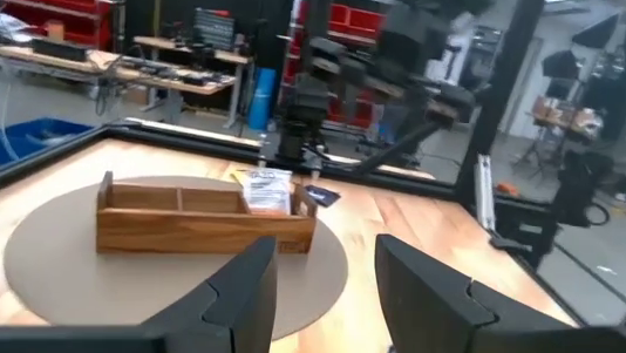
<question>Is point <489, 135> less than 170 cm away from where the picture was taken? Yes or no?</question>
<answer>yes</answer>
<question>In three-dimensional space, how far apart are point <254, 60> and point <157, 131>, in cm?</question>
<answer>approximately 355.7 cm</answer>
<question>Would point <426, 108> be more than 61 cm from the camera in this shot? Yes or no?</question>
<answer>no</answer>
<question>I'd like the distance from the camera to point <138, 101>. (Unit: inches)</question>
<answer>approximately 147.0 in</answer>
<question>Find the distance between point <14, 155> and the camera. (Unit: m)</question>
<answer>approximately 2.220 m</answer>
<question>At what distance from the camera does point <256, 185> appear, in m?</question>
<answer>approximately 0.473 m</answer>
